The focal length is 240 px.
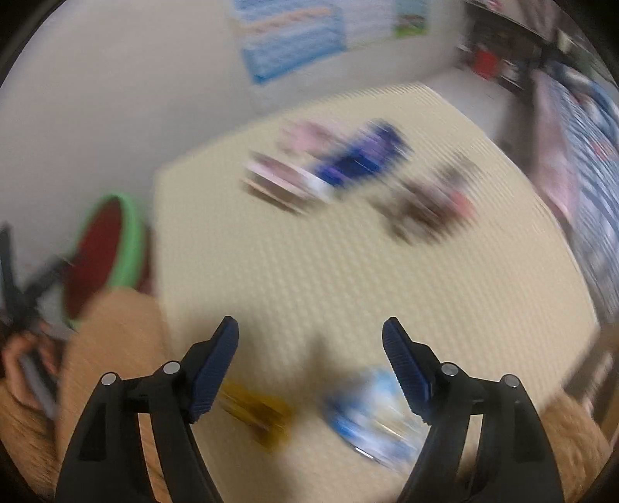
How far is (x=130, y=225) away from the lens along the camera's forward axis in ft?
0.849

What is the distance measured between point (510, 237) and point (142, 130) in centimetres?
70.5

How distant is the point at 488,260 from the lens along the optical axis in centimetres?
20.1

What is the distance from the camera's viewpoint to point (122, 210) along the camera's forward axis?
11.05 inches

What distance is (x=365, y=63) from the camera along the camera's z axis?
0.712 meters

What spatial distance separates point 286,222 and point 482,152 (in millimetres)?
307

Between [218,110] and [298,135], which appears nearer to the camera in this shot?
[298,135]

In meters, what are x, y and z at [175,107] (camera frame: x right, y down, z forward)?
(-0.320, -0.366, 0.410)

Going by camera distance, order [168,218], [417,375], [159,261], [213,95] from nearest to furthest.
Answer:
1. [417,375]
2. [159,261]
3. [168,218]
4. [213,95]

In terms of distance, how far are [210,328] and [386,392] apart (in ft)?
0.580

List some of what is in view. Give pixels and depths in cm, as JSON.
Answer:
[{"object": "blue wrapper", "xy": [371, 422], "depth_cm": 16.4}, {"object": "mat", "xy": [348, 271], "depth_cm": 22.2}]

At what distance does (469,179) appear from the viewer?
24.3 centimetres

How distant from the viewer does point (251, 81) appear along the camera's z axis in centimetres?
50.1

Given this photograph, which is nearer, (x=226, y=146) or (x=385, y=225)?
(x=385, y=225)

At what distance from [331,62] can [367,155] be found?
68.2 cm

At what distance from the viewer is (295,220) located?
0.252 m

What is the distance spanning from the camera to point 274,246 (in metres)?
0.244

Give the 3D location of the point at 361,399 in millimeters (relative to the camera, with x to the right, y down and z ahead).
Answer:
(44, 117, 174)
